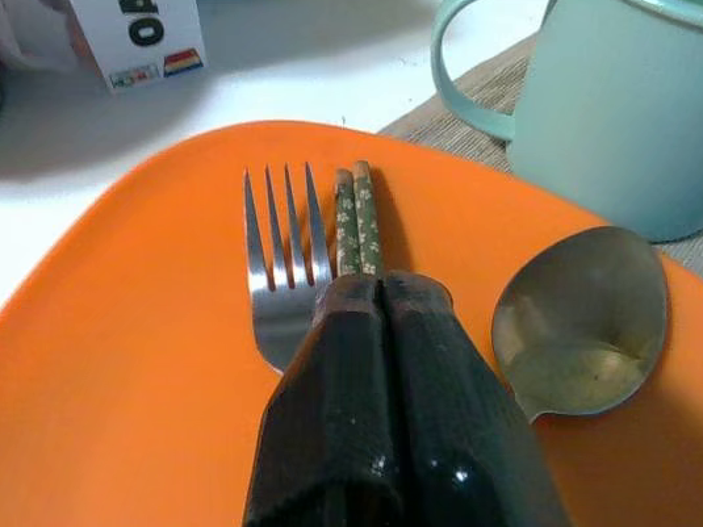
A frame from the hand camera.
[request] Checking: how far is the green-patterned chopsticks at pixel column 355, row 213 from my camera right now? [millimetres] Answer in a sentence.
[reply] Relative to the camera, the green-patterned chopsticks at pixel column 355, row 213 sit at a depth of 167 mm.
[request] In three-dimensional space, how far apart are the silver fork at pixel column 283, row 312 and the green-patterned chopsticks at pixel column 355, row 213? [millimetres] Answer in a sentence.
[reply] The green-patterned chopsticks at pixel column 355, row 213 lie at a distance from the silver fork at pixel column 283, row 312 of about 39 mm.
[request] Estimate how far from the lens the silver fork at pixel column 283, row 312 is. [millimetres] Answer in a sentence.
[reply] The camera is separated from the silver fork at pixel column 283, row 312 by 151 mm.
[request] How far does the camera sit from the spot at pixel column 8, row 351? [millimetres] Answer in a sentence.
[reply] The camera is separated from the spot at pixel column 8, row 351 by 144 mm.
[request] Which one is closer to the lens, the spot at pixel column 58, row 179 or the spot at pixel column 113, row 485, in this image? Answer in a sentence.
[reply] Looking at the spot at pixel column 58, row 179 and the spot at pixel column 113, row 485, what sits nearer the lens is the spot at pixel column 113, row 485.
